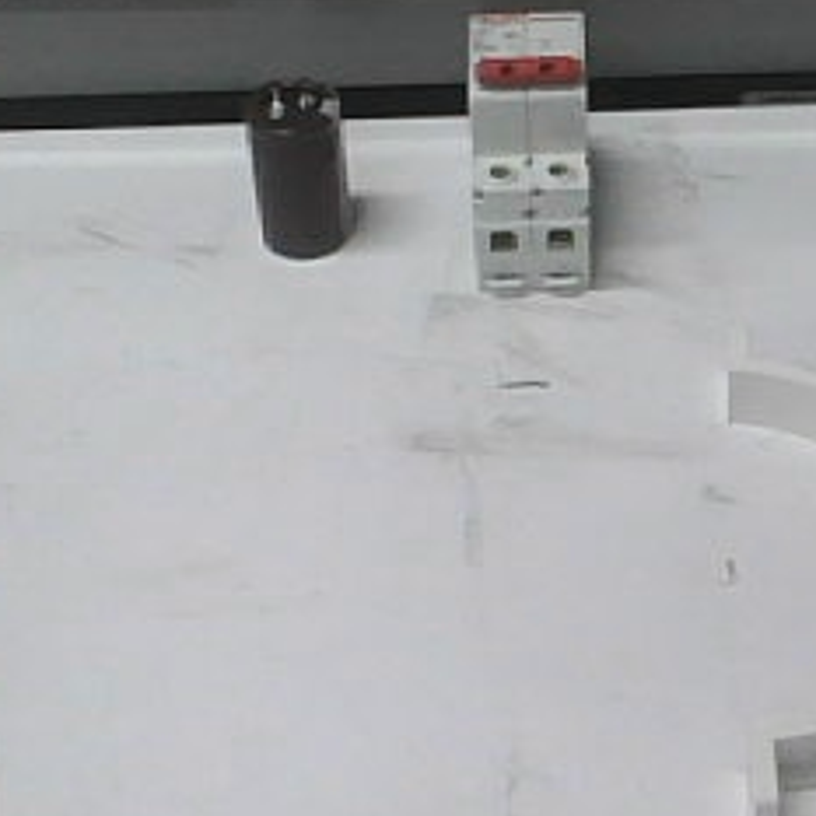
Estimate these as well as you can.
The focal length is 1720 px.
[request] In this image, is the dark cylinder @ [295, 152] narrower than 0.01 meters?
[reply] no
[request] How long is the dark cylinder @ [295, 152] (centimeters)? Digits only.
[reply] 5.7
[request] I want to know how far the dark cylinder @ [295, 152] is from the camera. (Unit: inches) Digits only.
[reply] 20.4
